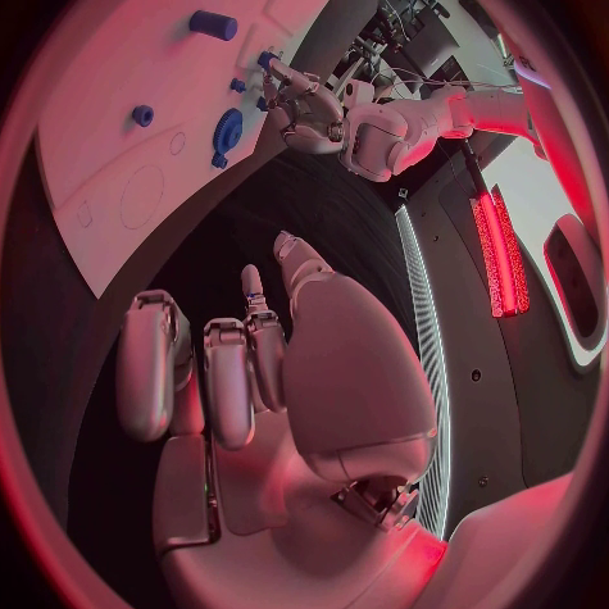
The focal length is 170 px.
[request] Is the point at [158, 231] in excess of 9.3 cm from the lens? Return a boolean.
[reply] true
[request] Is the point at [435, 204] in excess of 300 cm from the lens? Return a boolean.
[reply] false
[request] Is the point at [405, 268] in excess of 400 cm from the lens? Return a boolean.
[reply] false
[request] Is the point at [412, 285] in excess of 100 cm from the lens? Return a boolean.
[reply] true
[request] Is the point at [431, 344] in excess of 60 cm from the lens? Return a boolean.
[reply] true
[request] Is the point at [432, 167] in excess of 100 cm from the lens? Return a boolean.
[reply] true
